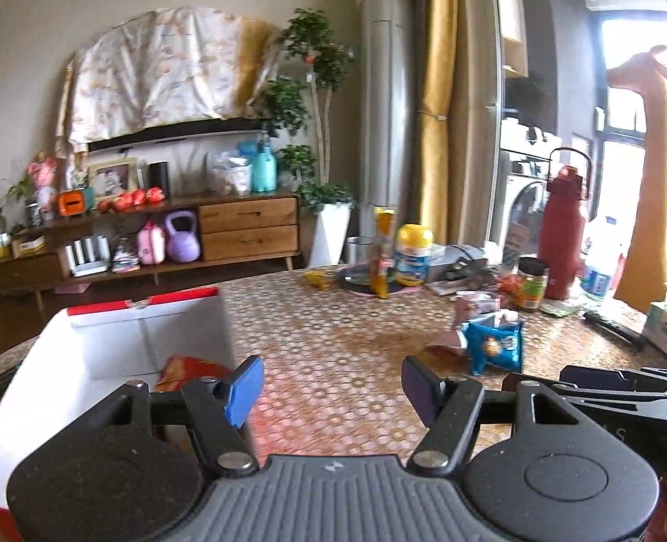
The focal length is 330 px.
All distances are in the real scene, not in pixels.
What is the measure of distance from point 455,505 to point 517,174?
195.6 cm

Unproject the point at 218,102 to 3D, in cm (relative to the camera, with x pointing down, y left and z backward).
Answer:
(-88.4, 60.0, -152.0)

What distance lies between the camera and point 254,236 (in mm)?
1629

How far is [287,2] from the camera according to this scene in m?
1.423

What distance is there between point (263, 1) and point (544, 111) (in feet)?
6.185

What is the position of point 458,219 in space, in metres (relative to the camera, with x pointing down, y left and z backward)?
(-0.266, -0.642, -1.634)

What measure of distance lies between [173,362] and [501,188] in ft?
5.743

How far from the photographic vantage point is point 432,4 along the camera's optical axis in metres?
1.206

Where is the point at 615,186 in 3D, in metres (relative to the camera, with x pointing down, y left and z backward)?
(-0.688, -2.202, -1.871)

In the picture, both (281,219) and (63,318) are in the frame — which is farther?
(281,219)

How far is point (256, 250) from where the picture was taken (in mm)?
1661

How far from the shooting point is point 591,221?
6.793ft

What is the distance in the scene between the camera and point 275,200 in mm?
1601

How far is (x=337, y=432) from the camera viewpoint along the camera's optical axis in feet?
0.979

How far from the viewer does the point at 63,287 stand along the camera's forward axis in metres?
1.472

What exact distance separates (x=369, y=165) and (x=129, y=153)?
4.402 feet

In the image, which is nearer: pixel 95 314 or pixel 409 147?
pixel 95 314

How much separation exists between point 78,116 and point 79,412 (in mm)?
1728

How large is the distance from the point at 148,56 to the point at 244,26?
0.537 meters

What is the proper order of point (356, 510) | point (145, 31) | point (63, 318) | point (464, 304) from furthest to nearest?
1. point (145, 31)
2. point (464, 304)
3. point (63, 318)
4. point (356, 510)

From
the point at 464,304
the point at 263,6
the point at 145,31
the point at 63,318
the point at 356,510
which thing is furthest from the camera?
the point at 263,6

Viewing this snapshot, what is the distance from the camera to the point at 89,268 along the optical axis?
1.466m

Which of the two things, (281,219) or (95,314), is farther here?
(281,219)
